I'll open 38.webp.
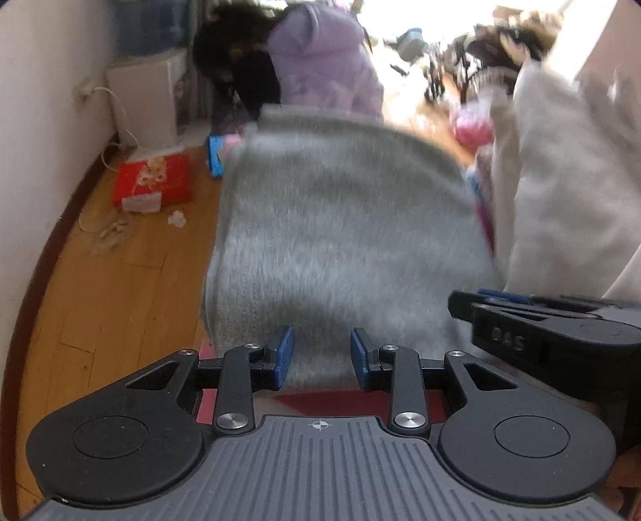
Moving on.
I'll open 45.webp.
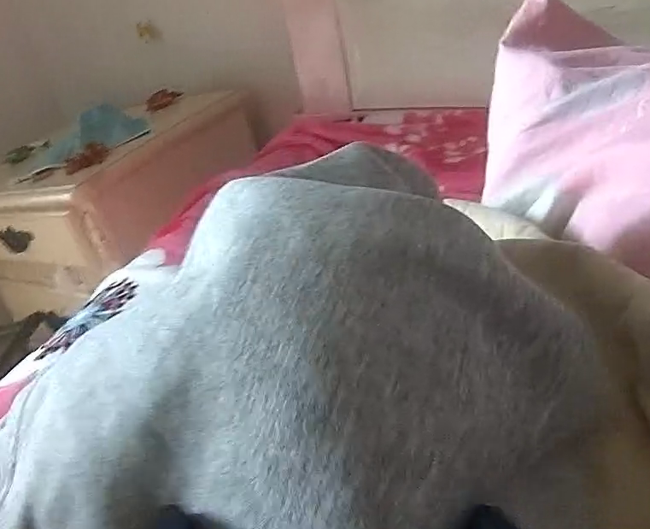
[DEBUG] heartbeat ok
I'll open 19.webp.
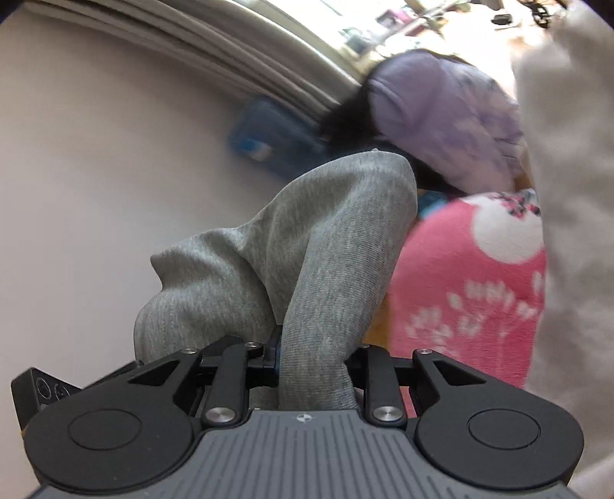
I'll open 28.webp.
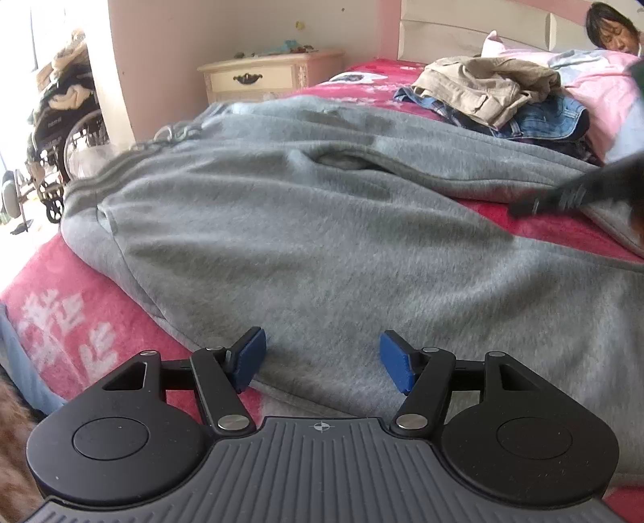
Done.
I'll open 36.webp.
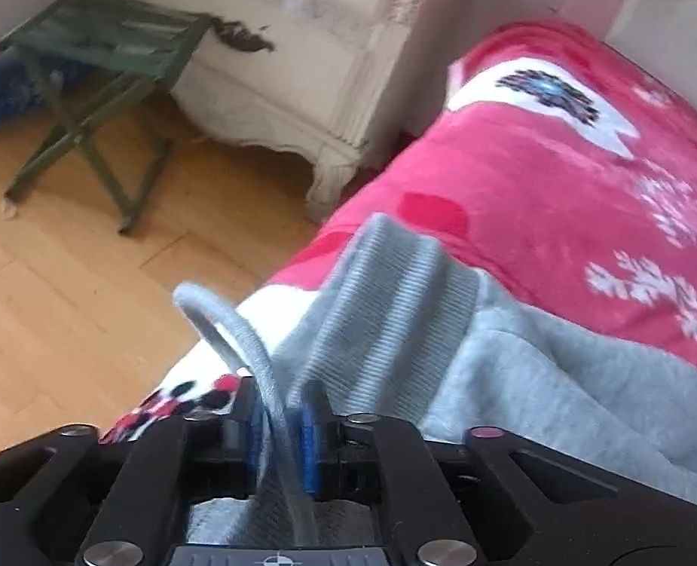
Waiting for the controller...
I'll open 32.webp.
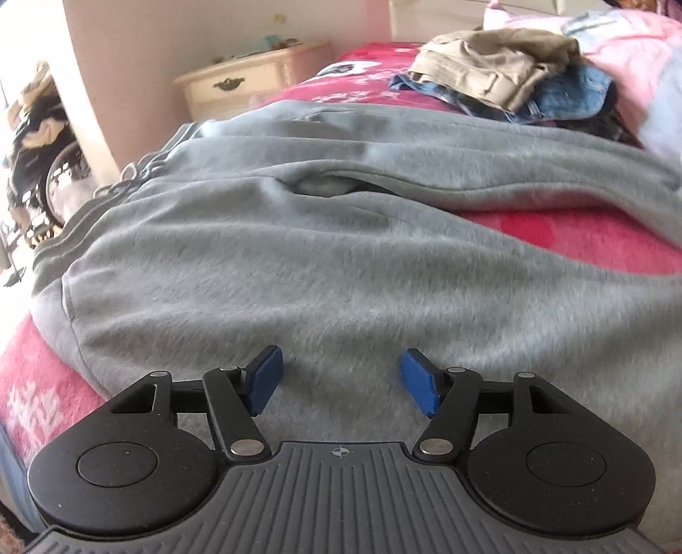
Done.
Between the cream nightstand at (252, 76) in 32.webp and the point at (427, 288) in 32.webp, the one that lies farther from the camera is the cream nightstand at (252, 76) in 32.webp.
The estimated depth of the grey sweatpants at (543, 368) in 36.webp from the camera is 18 centimeters.
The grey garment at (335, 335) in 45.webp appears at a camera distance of 13 centimeters.
